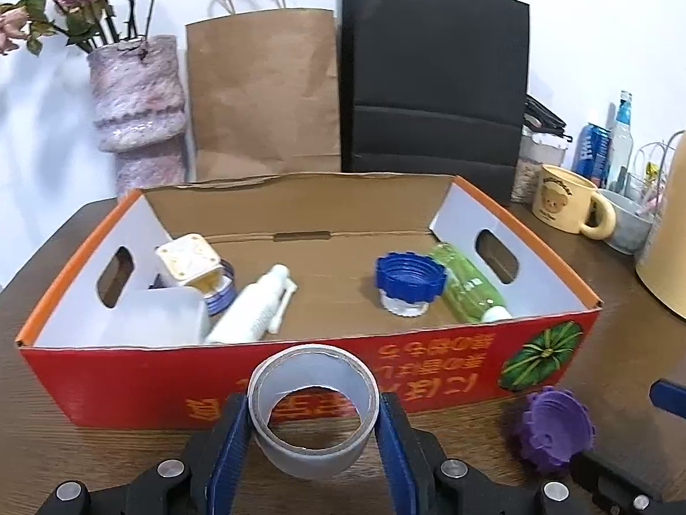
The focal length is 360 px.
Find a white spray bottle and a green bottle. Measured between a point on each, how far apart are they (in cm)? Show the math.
White spray bottle: at (257, 306), depth ≈ 22.9 cm
Green bottle: at (470, 283), depth ≈ 24.4 cm
Gap across the image ≈ 15.4 cm
Depth gap = 24.4 - 22.9 = 1.5 cm
Total distance = √(gap across the image² + depth gap²) = √(15.4² + 1.5²) = 15.5 cm
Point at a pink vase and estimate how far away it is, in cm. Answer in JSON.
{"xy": [138, 99], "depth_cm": 33.5}
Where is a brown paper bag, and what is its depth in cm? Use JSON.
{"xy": [262, 93], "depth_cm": 40.0}
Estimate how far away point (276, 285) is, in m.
0.257
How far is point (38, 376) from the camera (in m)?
0.144
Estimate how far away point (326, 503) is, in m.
0.152
